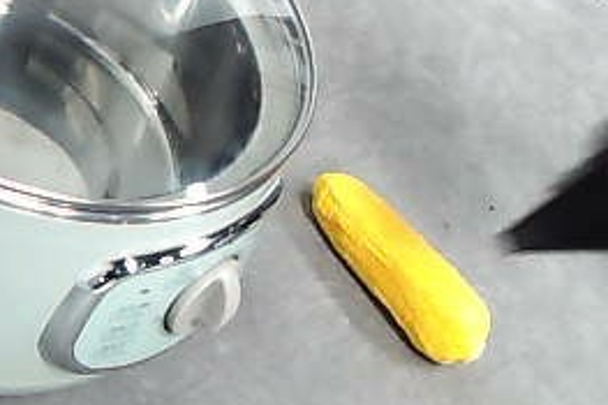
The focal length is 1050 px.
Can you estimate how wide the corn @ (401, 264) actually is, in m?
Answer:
around 0.044 m
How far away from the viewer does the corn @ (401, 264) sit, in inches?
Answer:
around 22.8 in
